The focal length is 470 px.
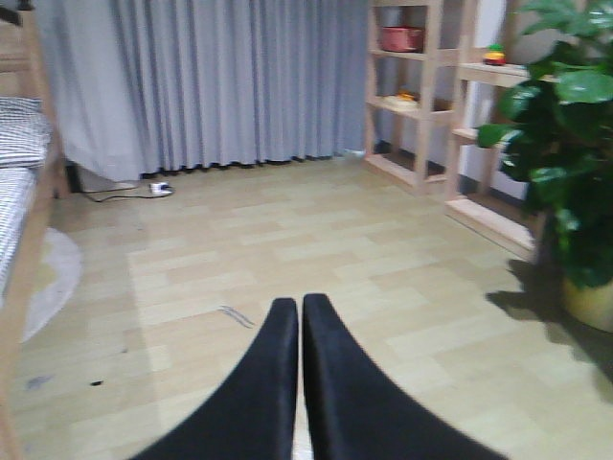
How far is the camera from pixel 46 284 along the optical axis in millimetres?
1887

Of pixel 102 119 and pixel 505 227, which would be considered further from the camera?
pixel 102 119

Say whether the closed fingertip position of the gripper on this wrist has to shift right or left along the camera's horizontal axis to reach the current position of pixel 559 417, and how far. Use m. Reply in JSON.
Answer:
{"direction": "right", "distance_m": 0.722}

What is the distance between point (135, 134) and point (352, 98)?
1.554 m

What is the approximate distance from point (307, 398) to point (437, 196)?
288.6cm

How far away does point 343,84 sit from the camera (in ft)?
11.231

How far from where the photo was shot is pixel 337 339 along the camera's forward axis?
0.093m

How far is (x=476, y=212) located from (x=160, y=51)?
2.035 meters

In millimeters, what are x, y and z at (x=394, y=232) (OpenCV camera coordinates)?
(487, 116, 2395)

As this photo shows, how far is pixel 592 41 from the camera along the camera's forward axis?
1.454 meters

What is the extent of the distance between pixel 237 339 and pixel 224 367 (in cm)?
13.5

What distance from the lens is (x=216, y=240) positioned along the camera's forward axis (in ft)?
7.513

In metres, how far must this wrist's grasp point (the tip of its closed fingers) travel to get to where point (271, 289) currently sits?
1.793

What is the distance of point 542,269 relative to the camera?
206.0 centimetres

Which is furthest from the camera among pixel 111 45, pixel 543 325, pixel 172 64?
pixel 172 64

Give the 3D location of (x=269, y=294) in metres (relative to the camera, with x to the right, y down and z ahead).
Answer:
(-0.109, 0.334, 1.856)

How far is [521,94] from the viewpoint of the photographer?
1.615 meters

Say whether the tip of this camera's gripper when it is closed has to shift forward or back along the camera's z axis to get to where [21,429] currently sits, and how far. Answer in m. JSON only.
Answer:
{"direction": "forward", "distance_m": 1.126}

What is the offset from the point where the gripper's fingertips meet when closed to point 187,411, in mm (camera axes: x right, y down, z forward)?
(-303, 526, 1195)

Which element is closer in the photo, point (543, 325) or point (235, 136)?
point (543, 325)

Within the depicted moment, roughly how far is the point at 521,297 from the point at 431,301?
358mm

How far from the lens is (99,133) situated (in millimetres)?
2748

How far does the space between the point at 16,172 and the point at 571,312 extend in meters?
2.052

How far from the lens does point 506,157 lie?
176.3cm

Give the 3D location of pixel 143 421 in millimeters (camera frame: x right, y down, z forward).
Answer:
(-413, 567, 1281)

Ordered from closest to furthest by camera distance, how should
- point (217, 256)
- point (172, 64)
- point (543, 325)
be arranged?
point (543, 325)
point (217, 256)
point (172, 64)

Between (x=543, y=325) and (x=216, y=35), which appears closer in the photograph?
(x=543, y=325)
